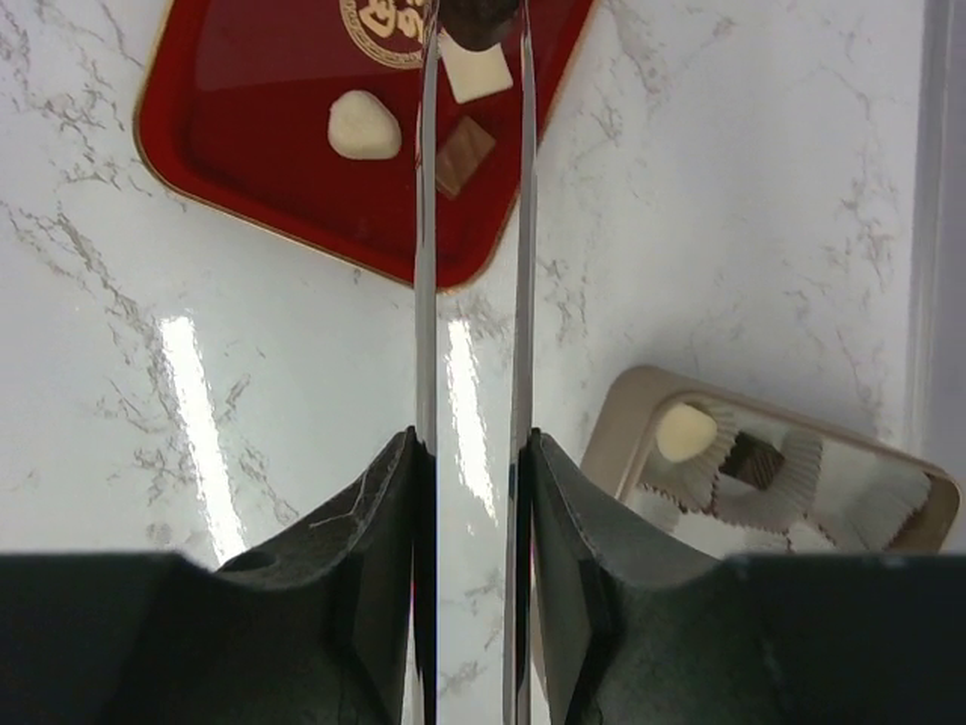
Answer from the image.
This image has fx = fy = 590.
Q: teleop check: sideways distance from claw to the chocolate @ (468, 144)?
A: 0.002 m left
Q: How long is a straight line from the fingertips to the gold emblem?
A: 0.218 m
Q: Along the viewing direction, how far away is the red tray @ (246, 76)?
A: 0.268 m
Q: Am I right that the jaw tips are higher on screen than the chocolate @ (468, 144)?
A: no
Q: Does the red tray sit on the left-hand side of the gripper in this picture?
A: yes
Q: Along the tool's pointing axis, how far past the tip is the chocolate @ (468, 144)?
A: 0.174 m
